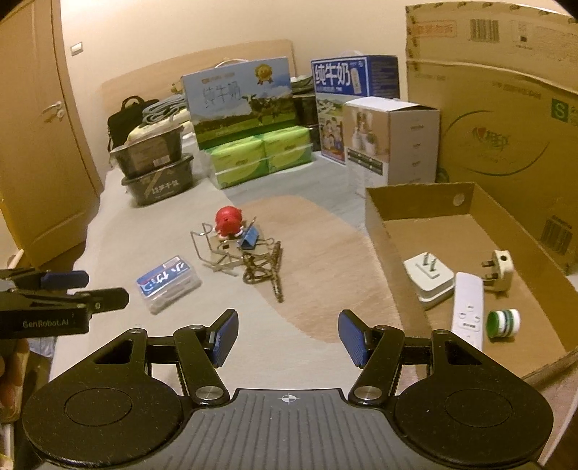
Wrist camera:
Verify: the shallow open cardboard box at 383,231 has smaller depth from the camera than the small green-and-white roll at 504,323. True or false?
false
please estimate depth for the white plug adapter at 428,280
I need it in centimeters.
Somewhere near 27.4 cm.
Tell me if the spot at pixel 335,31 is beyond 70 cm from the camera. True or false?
true
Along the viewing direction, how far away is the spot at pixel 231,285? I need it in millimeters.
Looks like 359 mm.
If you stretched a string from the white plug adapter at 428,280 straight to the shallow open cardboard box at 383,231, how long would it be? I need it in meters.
It's about 0.080 m.
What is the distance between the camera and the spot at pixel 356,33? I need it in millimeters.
That's 1088 mm.
